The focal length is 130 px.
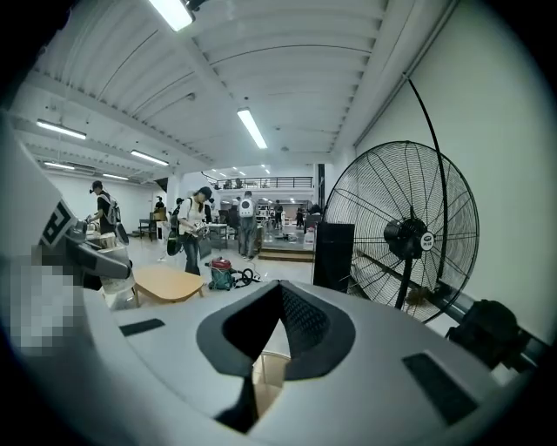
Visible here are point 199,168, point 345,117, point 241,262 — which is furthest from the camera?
point 199,168

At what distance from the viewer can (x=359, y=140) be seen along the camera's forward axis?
6.862 feet

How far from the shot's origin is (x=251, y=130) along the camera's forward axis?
197.3 centimetres

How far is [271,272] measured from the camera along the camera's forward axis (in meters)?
2.54

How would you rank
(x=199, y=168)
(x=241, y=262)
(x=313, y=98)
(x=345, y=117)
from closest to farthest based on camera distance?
(x=313, y=98), (x=345, y=117), (x=241, y=262), (x=199, y=168)

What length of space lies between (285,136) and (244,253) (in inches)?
123.84

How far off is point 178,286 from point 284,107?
2.85 m

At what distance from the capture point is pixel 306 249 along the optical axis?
3506 mm

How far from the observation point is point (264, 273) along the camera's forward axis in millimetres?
2485

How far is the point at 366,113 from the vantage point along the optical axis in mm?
1356

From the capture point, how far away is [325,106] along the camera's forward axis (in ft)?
5.62

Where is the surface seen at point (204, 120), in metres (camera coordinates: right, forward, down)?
(-1.495, 2.010, -1.945)

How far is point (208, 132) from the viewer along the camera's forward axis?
2.45m

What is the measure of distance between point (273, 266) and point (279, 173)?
4022 millimetres

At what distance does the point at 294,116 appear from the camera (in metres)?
2.04

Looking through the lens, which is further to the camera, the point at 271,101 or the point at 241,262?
the point at 241,262

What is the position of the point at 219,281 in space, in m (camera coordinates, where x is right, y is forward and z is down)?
(-0.902, 1.759, 0.922)

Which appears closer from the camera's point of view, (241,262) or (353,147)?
(353,147)

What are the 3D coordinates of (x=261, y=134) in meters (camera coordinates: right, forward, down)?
(-0.346, 2.161, -1.562)

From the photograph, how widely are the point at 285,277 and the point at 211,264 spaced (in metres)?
1.31

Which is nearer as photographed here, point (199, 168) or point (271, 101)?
point (271, 101)

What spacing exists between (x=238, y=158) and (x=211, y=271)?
348.4 cm

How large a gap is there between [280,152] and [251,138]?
3.550ft
